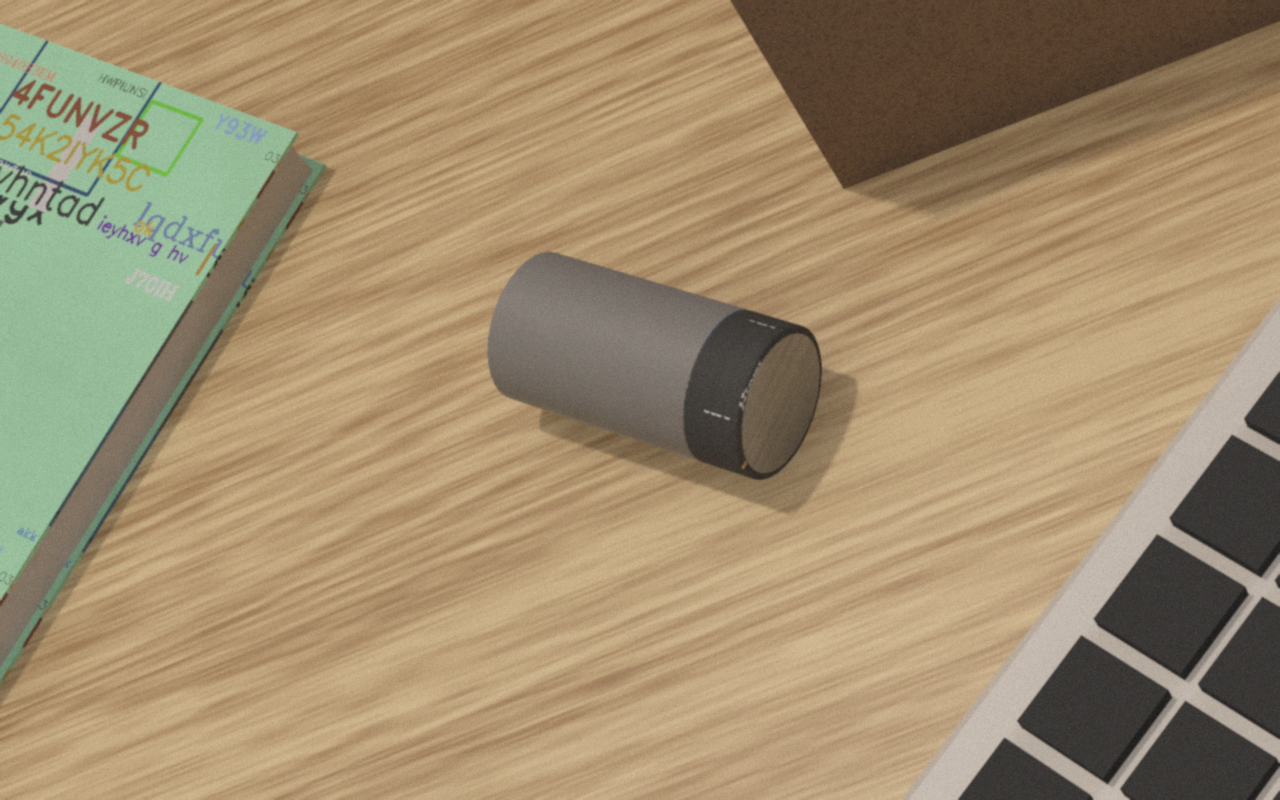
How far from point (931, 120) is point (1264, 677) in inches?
4.73

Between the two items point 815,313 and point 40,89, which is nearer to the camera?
point 815,313

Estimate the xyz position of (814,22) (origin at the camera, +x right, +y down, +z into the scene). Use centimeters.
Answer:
(2.8, -6.0, 46.3)

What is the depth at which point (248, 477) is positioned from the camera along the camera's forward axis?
521 mm

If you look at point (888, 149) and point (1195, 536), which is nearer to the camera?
point (1195, 536)

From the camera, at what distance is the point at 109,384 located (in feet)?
1.727

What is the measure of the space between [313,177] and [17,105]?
6.5 cm

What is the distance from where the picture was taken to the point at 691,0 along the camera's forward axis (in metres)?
0.534

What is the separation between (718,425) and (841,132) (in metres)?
0.058

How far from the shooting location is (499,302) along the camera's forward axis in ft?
1.594

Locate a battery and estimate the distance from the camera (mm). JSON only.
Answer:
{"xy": [655, 364], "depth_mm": 470}

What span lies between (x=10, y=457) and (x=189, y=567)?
4.0 centimetres

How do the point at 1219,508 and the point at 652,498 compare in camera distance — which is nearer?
the point at 1219,508

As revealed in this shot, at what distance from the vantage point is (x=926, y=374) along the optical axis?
48.0cm

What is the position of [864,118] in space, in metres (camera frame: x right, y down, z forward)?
(0.037, -0.047, 0.487)

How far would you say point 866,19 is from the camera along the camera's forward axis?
0.465 m

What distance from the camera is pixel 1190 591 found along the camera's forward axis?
0.428m

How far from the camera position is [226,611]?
0.510 m
